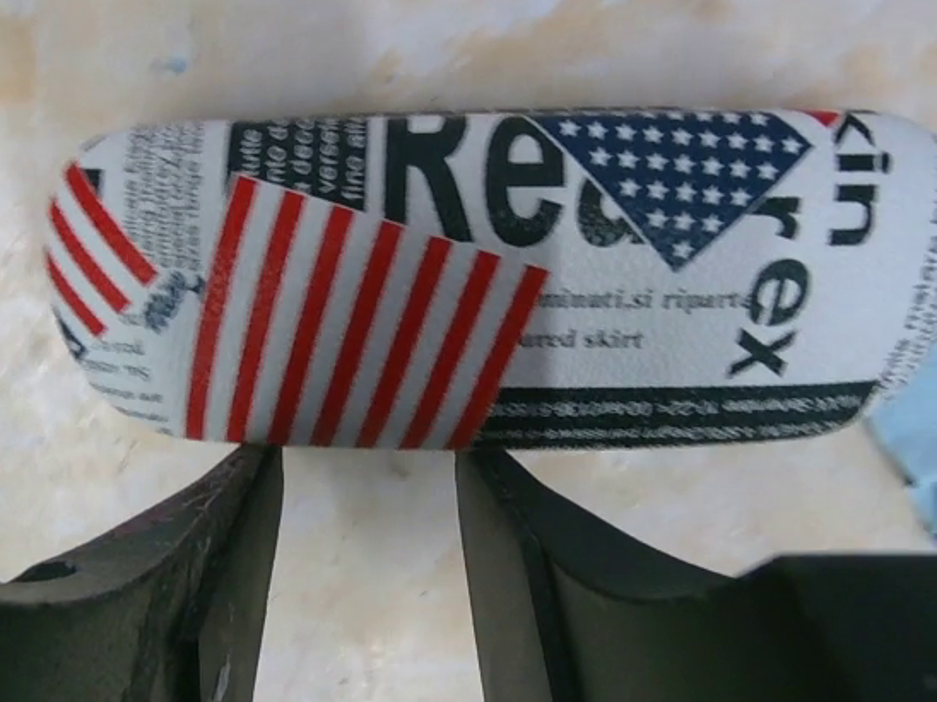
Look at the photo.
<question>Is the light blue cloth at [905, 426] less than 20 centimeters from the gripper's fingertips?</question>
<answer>Yes.</answer>
